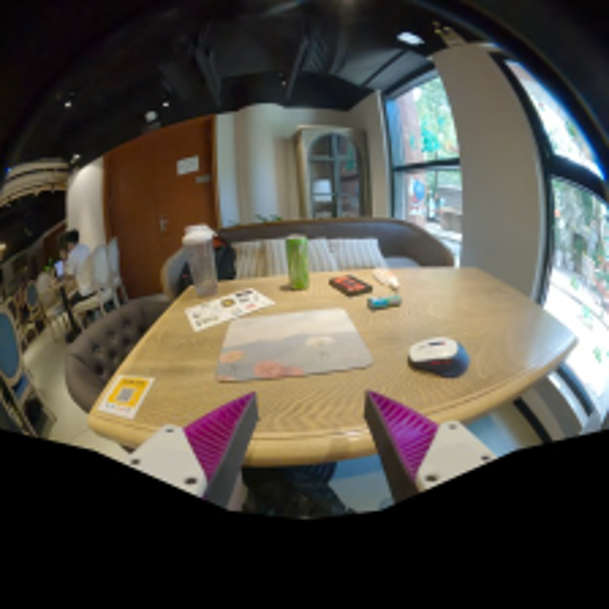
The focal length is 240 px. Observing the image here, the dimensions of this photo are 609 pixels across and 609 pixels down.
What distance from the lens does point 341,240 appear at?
5.238 feet

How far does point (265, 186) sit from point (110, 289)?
2.317 meters

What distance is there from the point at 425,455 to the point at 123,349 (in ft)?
3.263

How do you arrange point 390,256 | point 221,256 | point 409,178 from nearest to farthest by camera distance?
point 221,256 < point 390,256 < point 409,178

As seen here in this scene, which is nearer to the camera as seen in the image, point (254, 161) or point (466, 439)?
point (466, 439)

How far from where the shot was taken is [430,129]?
4.817ft

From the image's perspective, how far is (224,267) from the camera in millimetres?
1430

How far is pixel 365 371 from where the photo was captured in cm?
35.2

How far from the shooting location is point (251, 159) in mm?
2574

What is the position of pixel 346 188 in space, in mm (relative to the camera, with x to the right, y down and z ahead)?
(526, -1447, 2723)

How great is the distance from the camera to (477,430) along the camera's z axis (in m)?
0.878

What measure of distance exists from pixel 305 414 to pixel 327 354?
0.132 metres

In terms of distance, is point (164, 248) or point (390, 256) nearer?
point (390, 256)

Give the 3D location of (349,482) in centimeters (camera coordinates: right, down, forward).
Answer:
(19.0, 76.3, 78.5)

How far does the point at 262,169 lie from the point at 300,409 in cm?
303.1

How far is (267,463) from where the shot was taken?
0.228 meters

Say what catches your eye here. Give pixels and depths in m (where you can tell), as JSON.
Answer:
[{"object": "yellow card", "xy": [126, 398], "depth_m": 0.293}, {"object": "grey computer mouse", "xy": [439, 354], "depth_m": 0.317}, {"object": "green cup", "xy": [297, 262], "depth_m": 0.645}, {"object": "small dark box", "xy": [354, 284], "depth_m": 0.652}, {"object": "clear bottle", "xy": [202, 259]}, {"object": "pale grey mouse mat", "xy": [294, 343], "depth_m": 0.434}]

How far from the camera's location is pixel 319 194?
2506 mm
